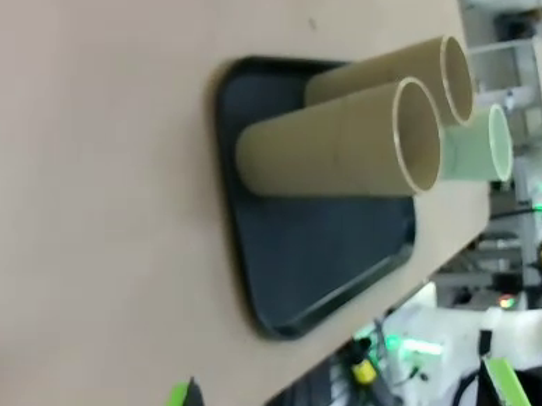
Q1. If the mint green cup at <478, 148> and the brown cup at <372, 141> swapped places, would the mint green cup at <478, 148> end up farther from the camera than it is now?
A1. no

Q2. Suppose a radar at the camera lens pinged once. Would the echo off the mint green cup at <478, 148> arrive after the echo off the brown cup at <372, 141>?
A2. yes

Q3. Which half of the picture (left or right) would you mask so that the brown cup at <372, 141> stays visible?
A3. left

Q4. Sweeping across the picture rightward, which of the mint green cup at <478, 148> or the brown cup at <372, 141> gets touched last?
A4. the mint green cup

